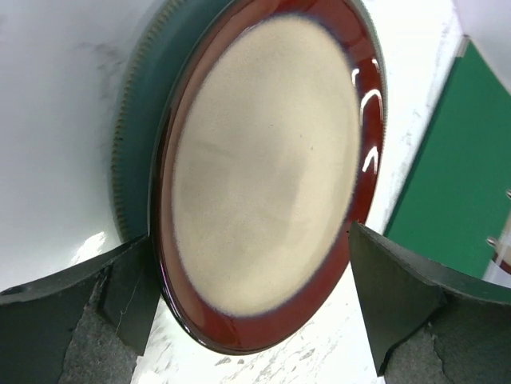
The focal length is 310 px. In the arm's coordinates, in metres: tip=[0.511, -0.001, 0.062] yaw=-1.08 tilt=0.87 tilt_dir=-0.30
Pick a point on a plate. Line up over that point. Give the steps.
Plate: pixel (243, 282)
Spot straight below the gripper: (209, 208)
Gap right in the image: about 0.022 m
Gap up in the image: about -0.057 m
Image right, in the arm's axes = (cos(yaw), sin(yaw)) = (cos(-1.08), sin(-1.08)) = (0.471, -0.882)
Image up, in the arm's axes = (-sin(yaw), cos(yaw)) = (0.882, 0.471)
Move = gap right * image right + gap up * image up = 0.022 * (0.471, -0.882) + (-0.057) * (0.882, 0.471) = (-0.040, -0.046) m
Goal = tip + move = (0.511, -0.001) + (-0.040, -0.046) = (0.471, -0.047) m
Length of the move = sqrt((-0.040)^2 + (-0.046)^2) = 0.061 m
Lined up before the move (within 0.02 m)? 0.061 >= 0.02, so no
